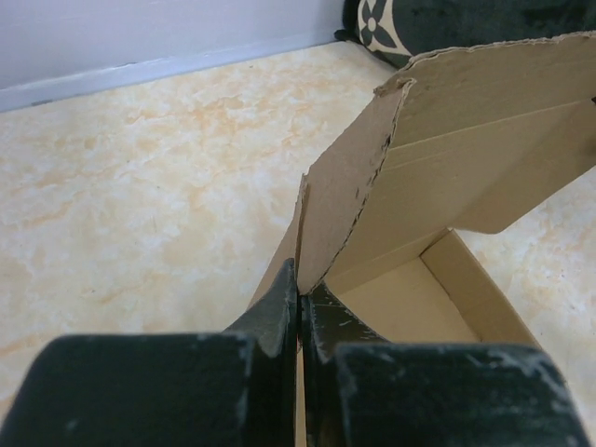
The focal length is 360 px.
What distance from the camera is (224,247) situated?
432 mm

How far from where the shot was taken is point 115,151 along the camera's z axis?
478mm

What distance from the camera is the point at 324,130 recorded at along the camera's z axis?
0.527m

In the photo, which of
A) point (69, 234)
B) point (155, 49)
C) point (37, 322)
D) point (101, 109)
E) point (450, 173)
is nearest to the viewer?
point (450, 173)

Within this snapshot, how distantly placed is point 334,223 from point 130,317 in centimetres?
34.9

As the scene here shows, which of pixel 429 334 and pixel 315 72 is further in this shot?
pixel 315 72

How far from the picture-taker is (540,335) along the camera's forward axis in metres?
0.419

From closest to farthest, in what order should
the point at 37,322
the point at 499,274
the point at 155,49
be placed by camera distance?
the point at 37,322 → the point at 499,274 → the point at 155,49

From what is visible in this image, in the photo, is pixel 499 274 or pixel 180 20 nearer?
pixel 499 274

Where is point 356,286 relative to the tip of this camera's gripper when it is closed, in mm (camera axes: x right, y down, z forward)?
(59, 51, 262)

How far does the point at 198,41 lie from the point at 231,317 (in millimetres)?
424

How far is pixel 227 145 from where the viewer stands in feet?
1.636

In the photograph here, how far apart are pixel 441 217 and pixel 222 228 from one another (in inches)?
9.86

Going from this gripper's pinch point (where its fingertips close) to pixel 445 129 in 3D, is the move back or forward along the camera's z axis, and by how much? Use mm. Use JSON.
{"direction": "forward", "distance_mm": 25}

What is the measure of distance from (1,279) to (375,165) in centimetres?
45.8

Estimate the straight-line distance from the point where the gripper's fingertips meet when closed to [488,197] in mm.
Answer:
266

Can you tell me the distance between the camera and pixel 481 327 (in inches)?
15.73

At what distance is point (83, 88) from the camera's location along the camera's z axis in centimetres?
52.2

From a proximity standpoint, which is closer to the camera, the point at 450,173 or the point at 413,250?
the point at 450,173

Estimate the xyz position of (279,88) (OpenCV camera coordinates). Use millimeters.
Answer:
(-35, -207, 556)

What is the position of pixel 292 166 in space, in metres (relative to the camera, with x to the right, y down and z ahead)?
(-0.014, -0.078, 0.493)

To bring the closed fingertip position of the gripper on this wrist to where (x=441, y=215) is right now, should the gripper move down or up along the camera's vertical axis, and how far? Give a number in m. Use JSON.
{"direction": "up", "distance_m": 0.027}

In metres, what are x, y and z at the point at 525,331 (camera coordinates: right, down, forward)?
(0.223, 0.108, 0.360)

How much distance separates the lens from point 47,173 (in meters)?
0.454

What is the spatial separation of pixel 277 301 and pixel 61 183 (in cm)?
46.1

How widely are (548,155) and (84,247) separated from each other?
471mm

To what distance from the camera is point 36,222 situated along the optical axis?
1.388 ft
